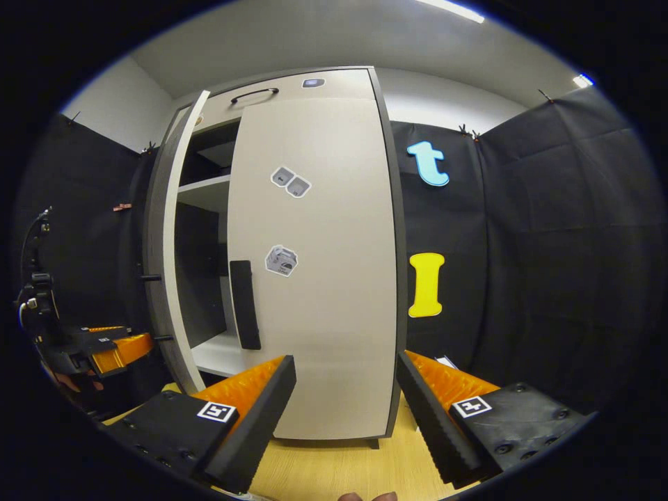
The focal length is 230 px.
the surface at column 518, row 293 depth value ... 72.2 cm
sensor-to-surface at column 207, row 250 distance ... 61.6 cm
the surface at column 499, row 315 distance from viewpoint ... 82.1 cm
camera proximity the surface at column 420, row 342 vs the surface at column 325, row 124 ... the surface at column 325, row 124
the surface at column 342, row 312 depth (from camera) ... 30.7 cm
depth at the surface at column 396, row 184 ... 32.0 cm
